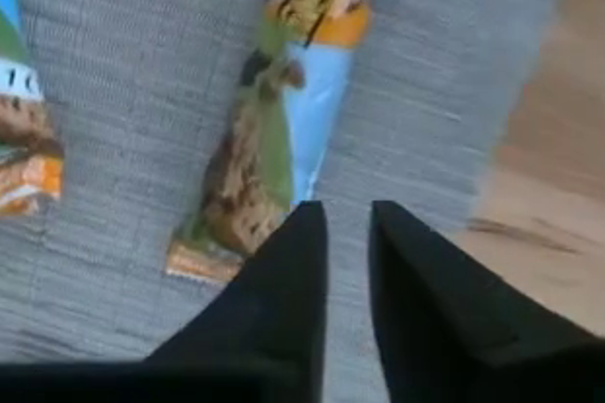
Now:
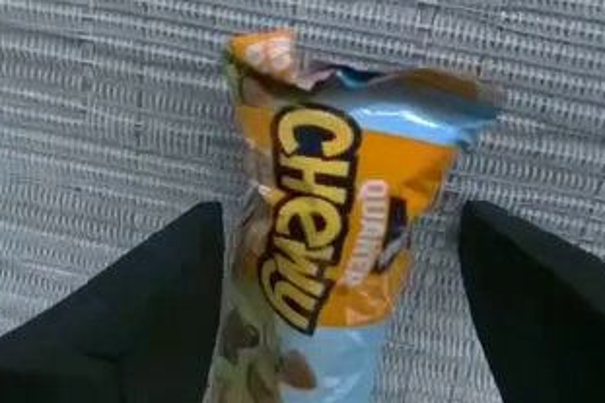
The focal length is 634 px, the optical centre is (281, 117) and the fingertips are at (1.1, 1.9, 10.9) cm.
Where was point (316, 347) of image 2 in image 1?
[309, 58]
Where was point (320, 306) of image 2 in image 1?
[314, 29]
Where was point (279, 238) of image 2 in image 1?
out of view
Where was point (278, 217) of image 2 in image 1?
out of view
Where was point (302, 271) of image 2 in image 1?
[306, 6]
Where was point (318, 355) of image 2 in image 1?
[310, 64]
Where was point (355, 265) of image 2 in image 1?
[338, 4]
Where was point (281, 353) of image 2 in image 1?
[286, 64]
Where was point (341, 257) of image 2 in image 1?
out of view
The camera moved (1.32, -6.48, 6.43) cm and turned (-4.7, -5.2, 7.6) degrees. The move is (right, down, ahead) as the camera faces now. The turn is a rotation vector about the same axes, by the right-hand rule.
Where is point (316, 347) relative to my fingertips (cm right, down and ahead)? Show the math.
Same point in image 1: (309, 58)
Lens distortion: small
With the camera's turn undone = (309, 58) rotated by (4.7, 5.2, -7.6) degrees = (356, -3)
Parallax in y = -3 - 347 = -350 px
Pixels from centre = -3 - 117 = -120 px
Depth = (focal length * move down - pixels from centre * move ahead) / parallax = (634 * (-6.48) - (-120) * 6.43) / (-350) = (-4108.32 - (-771.6)) / (-350) = -3336.72 / (-350) = 9.5 cm
Right of the camera = (x - centre x) * depth / focal length = (316 - 281) * 9.5 / 634 = 0.5 cm
Down from the camera = (y - centre y) * depth / focal length = (347 - 117) * 9.5 / 634 = 3.4 cm
Offset = (right, down, depth) - fingertips = (0.5, 3.4, 9.5) - (1.1, 1.9, 10.9) = (-0.6, 1.5, -1.4) cm
If I closed now, would that point be between the fingertips? maybe
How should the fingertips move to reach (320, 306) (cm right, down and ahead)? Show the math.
Same point in image 1: (314, 29)
Lens distortion: small
With the camera's turn undone = (314, 29) rotated by (4.7, 5.2, -7.6) degrees = (357, -33)
Parallax in y = -33 - 306 = -339 px
Pixels from centre = -33 - 117 = -150 px
Depth = (focal length * move down - pixels from centre * move ahead) / parallax = (634 * (-6.48) - (-150) * 6.43) / (-339) = (-4108.32 - (-964.5)) / (-339) = -3143.82 / (-339) = 9.3 cm
Right of the camera = (x - centre x) * depth / focal length = (320 - 281) * 9.3 / 634 = 0.6 cm
Down from the camera = (y - centre y) * depth / focal length = (306 - 117) * 9.3 / 634 = 2.8 cm
Offset = (right, down, depth) - fingertips = (0.6, 2.8, 9.3) - (1.1, 1.9, 10.9) = (-0.5, 0.9, -1.6) cm
If I closed now, would that point be between the fingertips? yes
